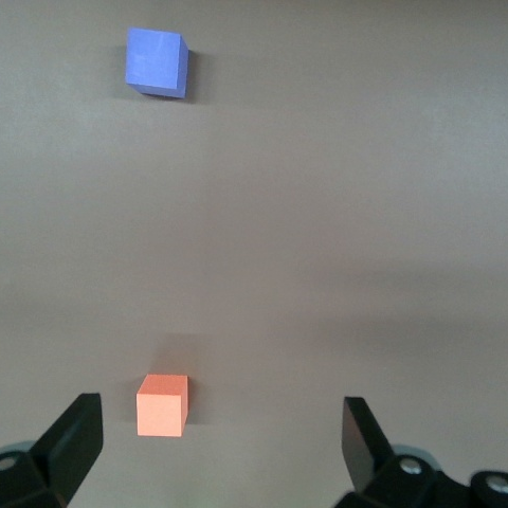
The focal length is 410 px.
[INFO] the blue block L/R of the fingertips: left
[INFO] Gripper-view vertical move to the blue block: up
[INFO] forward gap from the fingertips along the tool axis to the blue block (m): 0.33
